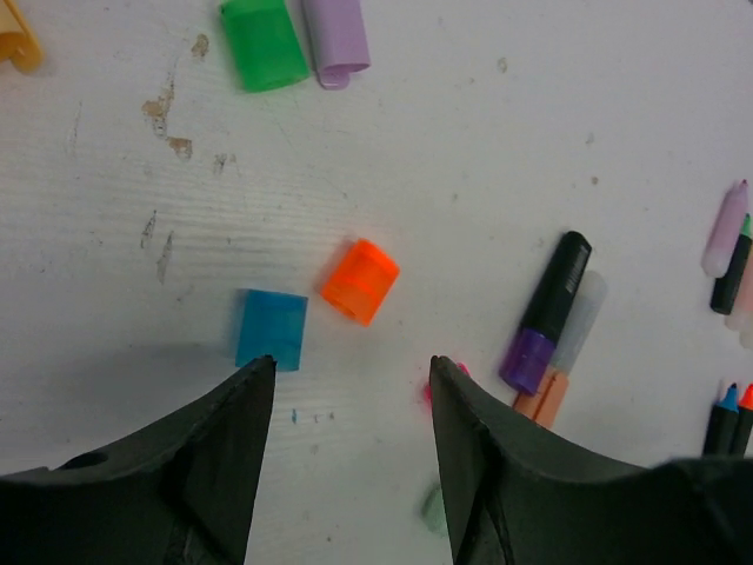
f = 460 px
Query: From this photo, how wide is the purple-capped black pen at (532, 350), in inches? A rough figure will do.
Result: I'd put it at 1 inch.
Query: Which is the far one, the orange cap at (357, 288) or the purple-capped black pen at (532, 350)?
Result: The purple-capped black pen, it's more distant.
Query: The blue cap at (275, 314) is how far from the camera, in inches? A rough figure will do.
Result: Estimated at 7 inches.
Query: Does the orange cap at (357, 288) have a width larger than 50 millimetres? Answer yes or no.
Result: No
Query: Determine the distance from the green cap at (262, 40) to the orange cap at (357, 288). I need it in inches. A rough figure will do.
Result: About 4 inches.
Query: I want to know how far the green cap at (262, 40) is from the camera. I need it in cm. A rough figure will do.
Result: 17 centimetres, roughly.
